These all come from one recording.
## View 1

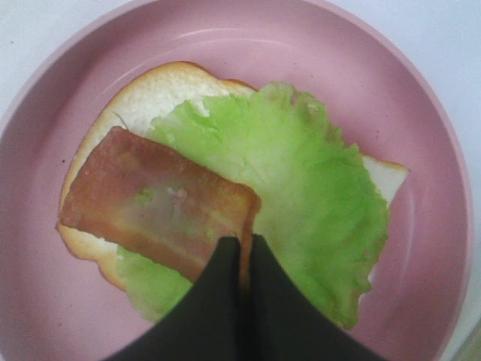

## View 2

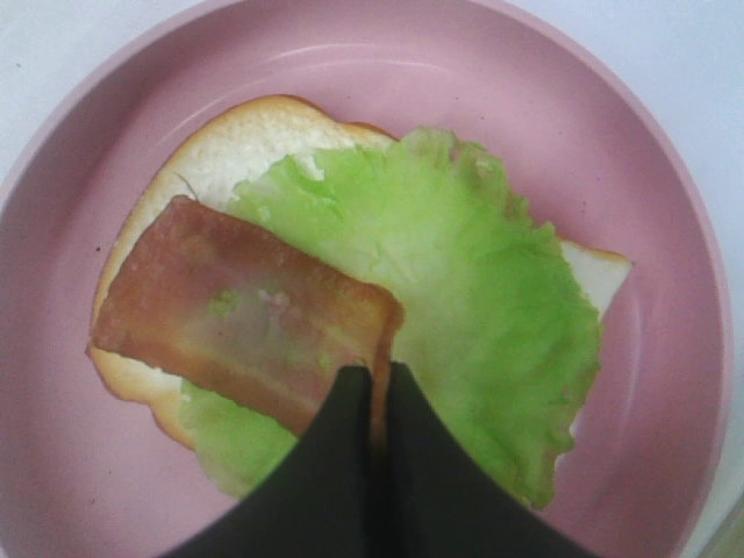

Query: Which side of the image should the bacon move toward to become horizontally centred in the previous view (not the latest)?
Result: Right
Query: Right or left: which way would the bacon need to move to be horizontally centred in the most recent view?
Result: Right
